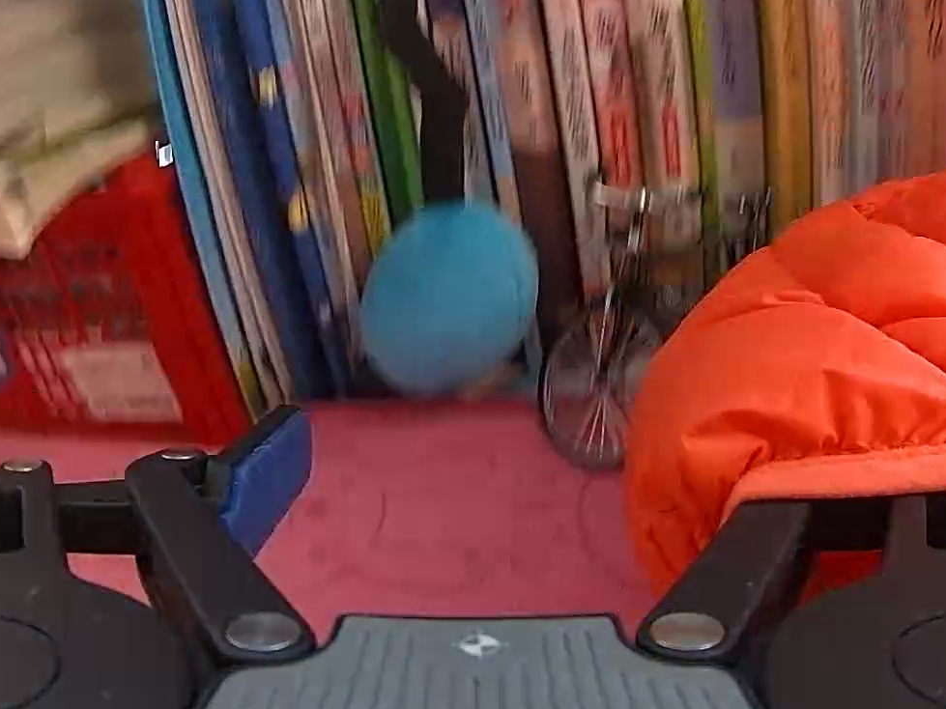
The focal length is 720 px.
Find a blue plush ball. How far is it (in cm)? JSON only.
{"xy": [450, 289], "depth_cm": 26.2}
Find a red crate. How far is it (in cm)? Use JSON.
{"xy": [96, 333], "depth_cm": 30.9}
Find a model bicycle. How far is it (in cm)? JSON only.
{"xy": [595, 363], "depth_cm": 28.7}
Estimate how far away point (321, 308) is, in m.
0.306
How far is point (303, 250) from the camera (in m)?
0.295
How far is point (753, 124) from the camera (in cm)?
30.5
